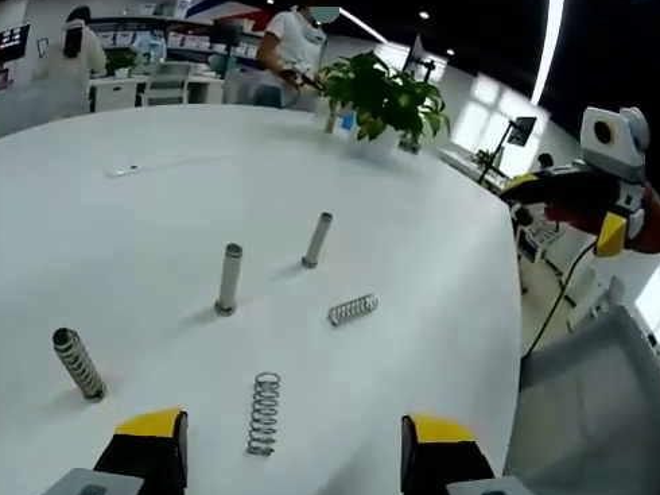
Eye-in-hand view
Depth of point (92, 387) from the viewer (centimetres)? No need to be exact.
=> 10 centimetres
depth from camera for point (410, 220)
In centimetres, please. No need to be exact.
=> 51 centimetres
point (389, 107) vs point (336, 331), which is further away
=> point (389, 107)
I want the one farther from the camera, point (159, 305) or point (209, 270).
=> point (209, 270)
What's the camera depth reading for point (165, 207) (centimetres)? No need to be exact.
=> 29 centimetres
